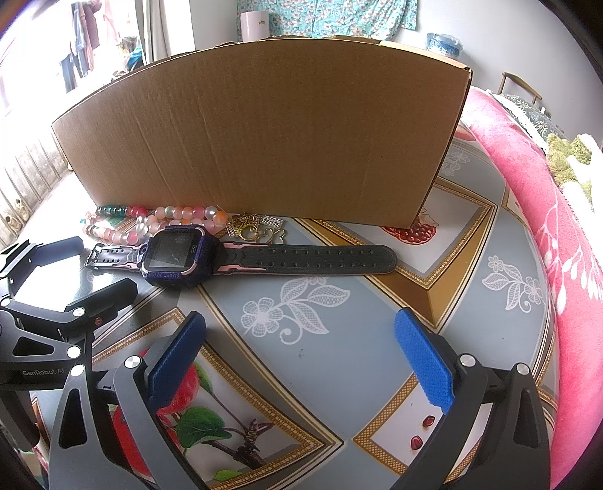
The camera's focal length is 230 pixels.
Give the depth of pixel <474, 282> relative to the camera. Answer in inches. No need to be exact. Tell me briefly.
The depth is 5in.

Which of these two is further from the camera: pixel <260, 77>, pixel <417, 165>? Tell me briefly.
It would be pixel <417, 165>.

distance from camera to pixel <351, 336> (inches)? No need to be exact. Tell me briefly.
It's 4in away.

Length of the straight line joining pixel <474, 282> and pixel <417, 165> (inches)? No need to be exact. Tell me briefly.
It comes to 3in.

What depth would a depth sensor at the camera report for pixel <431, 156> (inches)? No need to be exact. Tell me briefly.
4in from the camera.

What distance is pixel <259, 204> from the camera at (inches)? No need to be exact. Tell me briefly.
Depth: 6in.

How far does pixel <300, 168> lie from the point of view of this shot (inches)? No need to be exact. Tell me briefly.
I'd say 5in.

